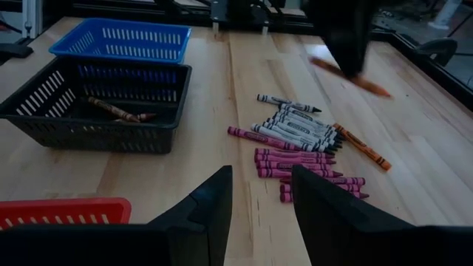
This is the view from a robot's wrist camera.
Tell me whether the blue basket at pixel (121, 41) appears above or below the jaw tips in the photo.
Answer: above
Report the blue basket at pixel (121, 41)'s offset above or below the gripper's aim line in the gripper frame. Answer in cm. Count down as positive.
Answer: -6.1
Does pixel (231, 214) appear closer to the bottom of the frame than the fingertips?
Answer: yep
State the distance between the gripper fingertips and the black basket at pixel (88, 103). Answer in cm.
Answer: 27.4
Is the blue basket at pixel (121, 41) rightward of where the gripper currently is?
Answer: nope
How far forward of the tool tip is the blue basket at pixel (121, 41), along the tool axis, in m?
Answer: 0.299
